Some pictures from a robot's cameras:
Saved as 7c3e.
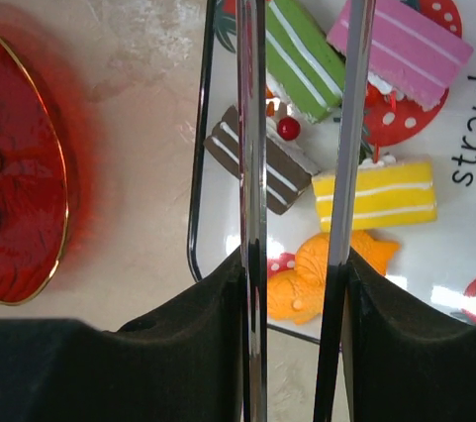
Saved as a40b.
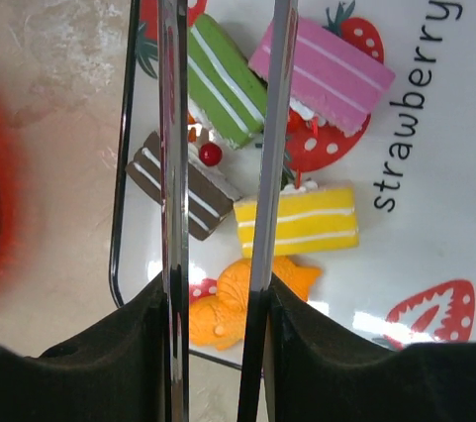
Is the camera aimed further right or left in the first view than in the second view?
Left

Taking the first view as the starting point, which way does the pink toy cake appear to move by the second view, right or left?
Left

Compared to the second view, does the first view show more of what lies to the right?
No

